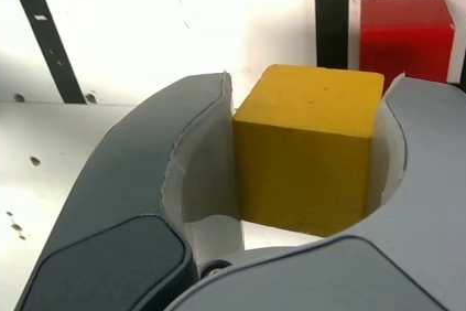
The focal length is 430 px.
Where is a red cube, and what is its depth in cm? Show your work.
Location: (405, 31)
Endpoints: (361, 44), (453, 40)
Span in the image = √((453 − 361)² + (44 − 40)²) = 92 px
Physical span ≈ 3.9 cm
Distance from the camera = focal length × physical span ÷ span in the image = 430 × 3.9 ÷ 92 = 18.2 cm
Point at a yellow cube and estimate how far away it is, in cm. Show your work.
Location: (317, 177)
Endpoints: (234, 136), (369, 157)
Span in the image = √((369 − 234)² + (157 − 136)²) = 137 px
Physical span ≈ 3.4 cm
Distance from the camera = focal length × physical span ÷ span in the image = 430 × 3.4 ÷ 137 = 10.7 cm
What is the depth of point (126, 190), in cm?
8.1
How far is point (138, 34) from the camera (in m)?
0.27
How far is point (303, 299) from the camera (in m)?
0.06
